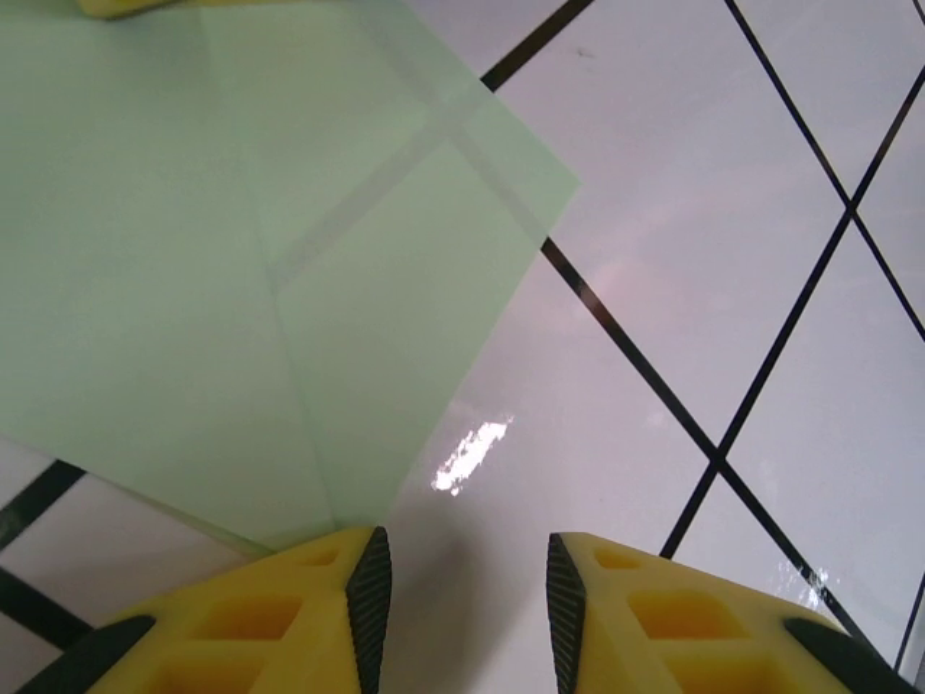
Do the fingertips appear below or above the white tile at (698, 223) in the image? In the image, the fingertips are below the white tile at (698, 223).
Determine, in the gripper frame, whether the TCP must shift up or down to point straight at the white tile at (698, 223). In the gripper's own frame, the vertical direction toward the white tile at (698, 223) is up.
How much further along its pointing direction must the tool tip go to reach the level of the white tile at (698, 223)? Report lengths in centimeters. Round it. 7 centimeters or so.
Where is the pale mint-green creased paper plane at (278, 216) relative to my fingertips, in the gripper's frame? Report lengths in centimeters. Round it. The gripper should go 3 centimeters left, 5 centimeters up and 2 centimeters forward.
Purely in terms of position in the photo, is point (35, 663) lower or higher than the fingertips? Point (35, 663) is lower in the photo.
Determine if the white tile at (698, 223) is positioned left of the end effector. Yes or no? No.
